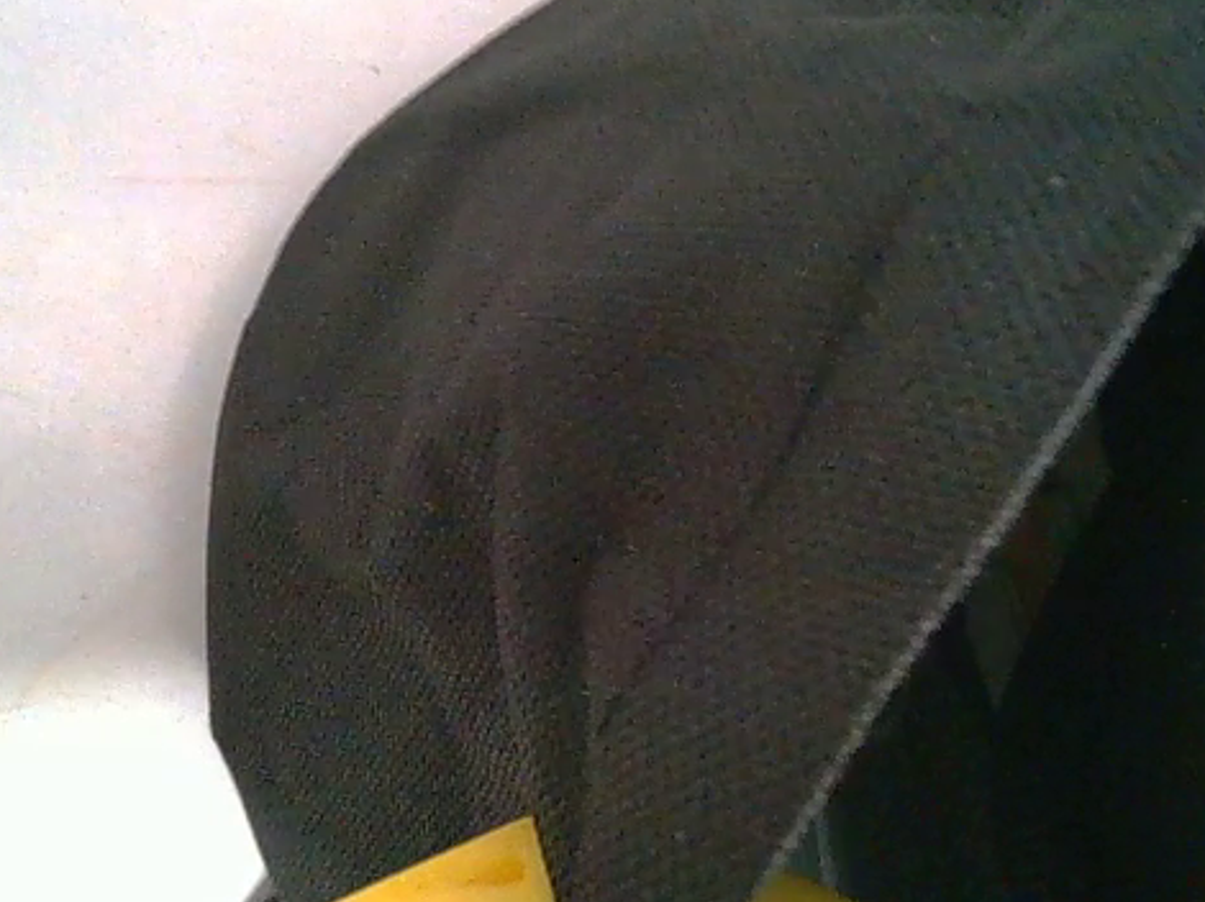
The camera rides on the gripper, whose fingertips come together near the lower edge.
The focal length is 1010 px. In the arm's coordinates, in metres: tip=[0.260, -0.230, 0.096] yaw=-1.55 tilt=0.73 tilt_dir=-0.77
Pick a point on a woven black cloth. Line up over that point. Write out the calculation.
Woven black cloth: at (665, 362)
Going straight down, the gripper lands at: (503, 827)
Offset right in the image ≈ -0.003 m
Offset up in the image ≈ 0.044 m
Image right, in the arm's axes = (cos(yaw), sin(yaw)) = (cos(-1.55), sin(-1.55)) = (0.021, -1.000)
Image up, in the arm's axes = (-sin(yaw), cos(yaw)) = (1.000, 0.021)
Move = offset right × image right + offset up × image up = -0.003 × (0.021, -1.000) + 0.044 × (1.000, 0.021) = (0.044, 0.004) m
Target = tip + move = (0.260, -0.230) + (0.044, 0.004) = (0.304, -0.226) m
Distance to move = √(0.044² + 0.004²) = 0.044 m
Already lined up (within 0.02 m)? 0.044 ≥ 0.02, so no
